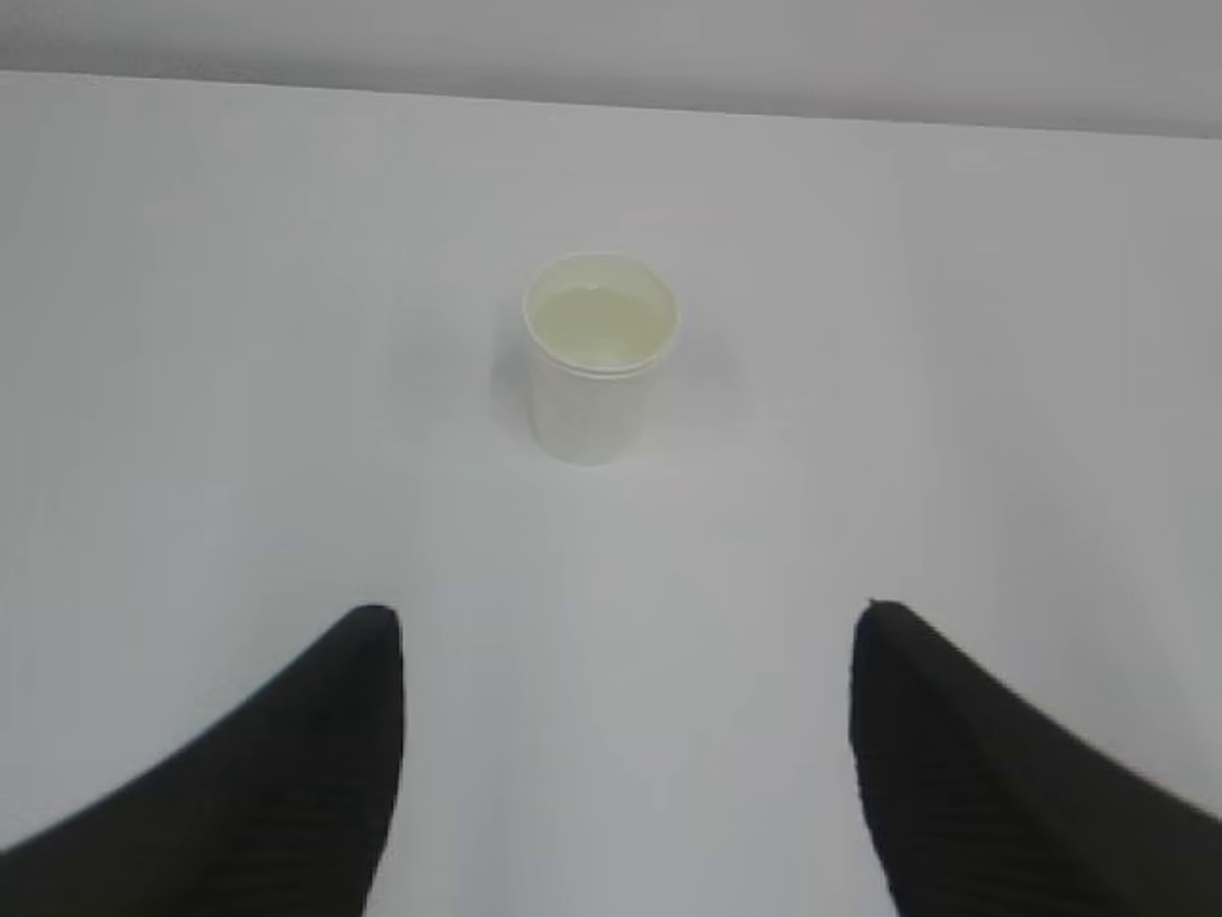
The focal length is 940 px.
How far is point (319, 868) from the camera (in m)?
0.089
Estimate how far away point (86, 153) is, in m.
0.566
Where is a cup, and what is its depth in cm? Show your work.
Position in the image: (600, 314)
Edge pixels: (601, 255), (601, 463)
Apparent size = 463 - 255 = 208 px
Actual size ≈ 10.0 cm
Depth = focal length · actual size / apparent size = 940 · 10.0 / 208 = 45.2 cm
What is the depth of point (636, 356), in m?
0.441
